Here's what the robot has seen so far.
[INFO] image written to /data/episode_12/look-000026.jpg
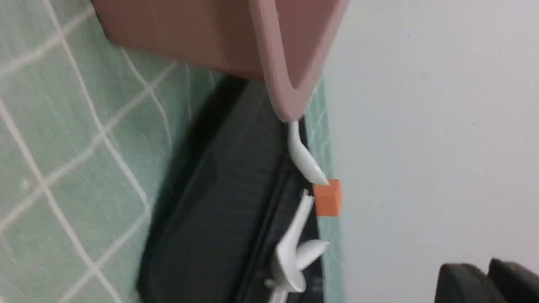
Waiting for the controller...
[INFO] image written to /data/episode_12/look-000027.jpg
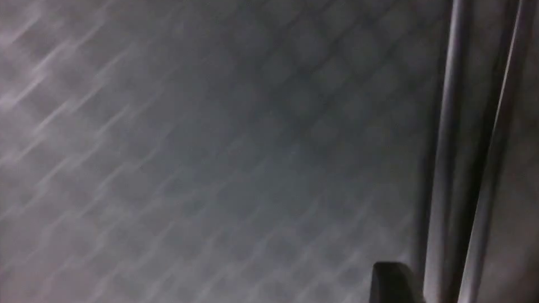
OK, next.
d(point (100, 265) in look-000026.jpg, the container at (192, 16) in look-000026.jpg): 5 inches
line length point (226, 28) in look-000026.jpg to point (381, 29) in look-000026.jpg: 18 inches
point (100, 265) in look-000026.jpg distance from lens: 9 inches
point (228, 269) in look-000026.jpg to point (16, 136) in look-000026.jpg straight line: 9 inches
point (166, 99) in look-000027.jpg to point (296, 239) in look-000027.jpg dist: 2 inches
